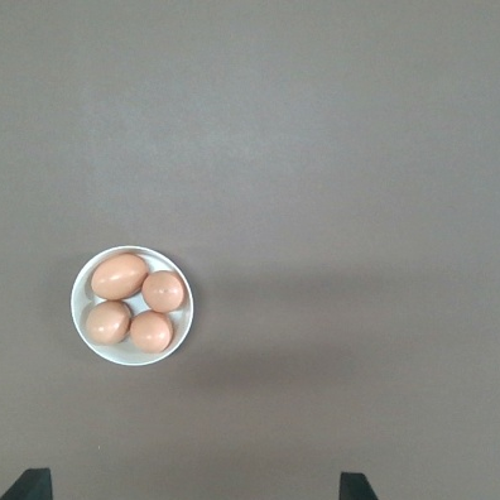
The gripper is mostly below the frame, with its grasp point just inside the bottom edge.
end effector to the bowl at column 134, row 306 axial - 34.3 cm
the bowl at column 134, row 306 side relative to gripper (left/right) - left
